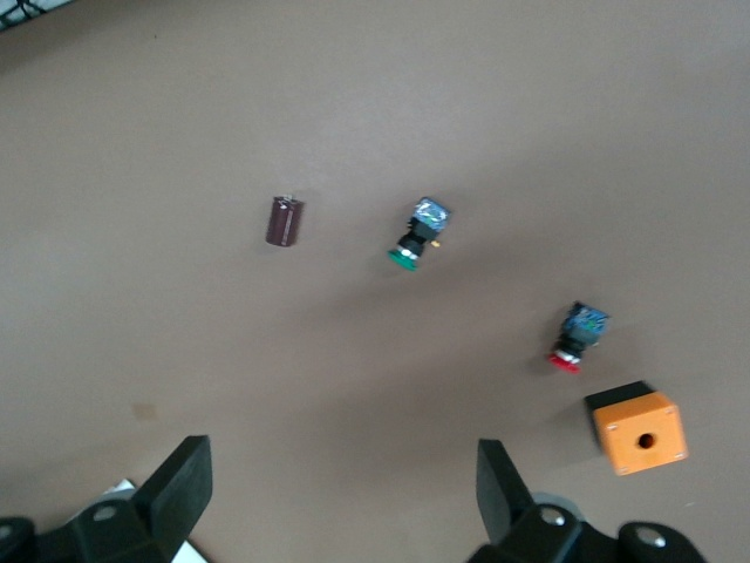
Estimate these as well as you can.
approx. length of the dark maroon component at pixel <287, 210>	2.2 inches
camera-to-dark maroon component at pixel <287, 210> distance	19.4 inches
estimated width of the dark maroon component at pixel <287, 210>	1.3 inches
